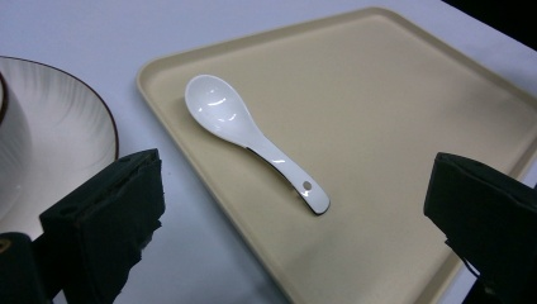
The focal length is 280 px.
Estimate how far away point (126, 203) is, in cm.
7.0
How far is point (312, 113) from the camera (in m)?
0.245
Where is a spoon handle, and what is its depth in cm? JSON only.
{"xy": [314, 195], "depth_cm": 18.9}
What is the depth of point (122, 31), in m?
0.269
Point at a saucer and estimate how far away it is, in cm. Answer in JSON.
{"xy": [74, 131], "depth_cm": 17.6}
